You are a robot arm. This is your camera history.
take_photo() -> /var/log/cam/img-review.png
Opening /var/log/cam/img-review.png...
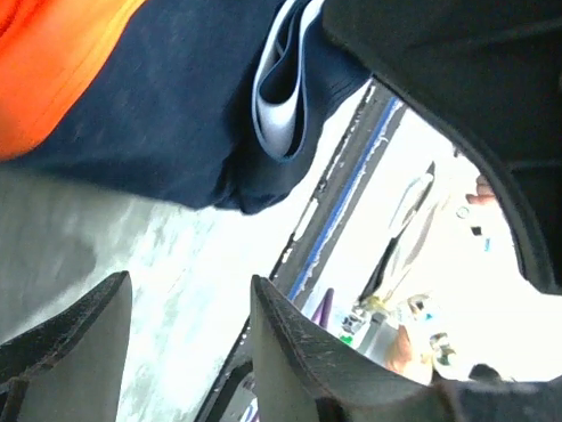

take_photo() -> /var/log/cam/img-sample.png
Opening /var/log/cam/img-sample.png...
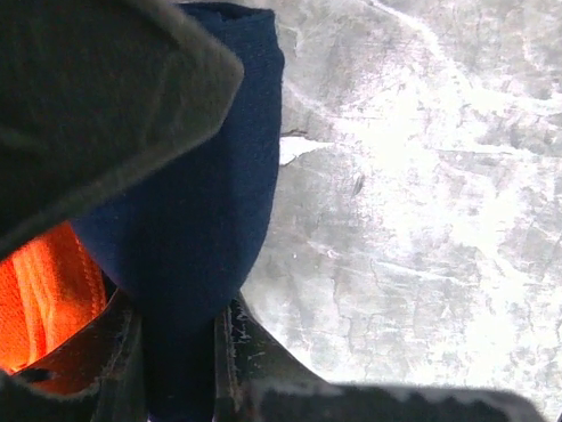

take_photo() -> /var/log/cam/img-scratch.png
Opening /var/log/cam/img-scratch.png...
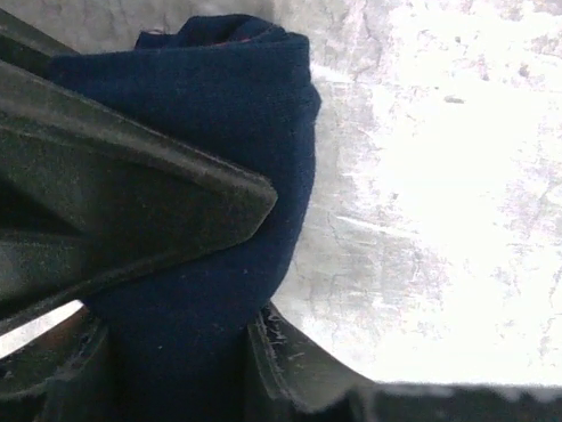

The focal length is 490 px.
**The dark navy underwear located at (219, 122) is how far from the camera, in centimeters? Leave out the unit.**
9.6

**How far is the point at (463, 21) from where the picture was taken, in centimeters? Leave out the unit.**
12.1

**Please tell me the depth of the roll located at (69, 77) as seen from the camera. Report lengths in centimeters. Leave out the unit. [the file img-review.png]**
7.8

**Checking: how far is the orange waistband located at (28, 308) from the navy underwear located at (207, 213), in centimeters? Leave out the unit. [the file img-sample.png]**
7.0

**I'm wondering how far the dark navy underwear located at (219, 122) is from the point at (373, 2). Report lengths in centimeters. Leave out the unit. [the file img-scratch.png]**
5.0

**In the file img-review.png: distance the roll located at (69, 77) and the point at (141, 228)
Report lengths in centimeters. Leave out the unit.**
9.0

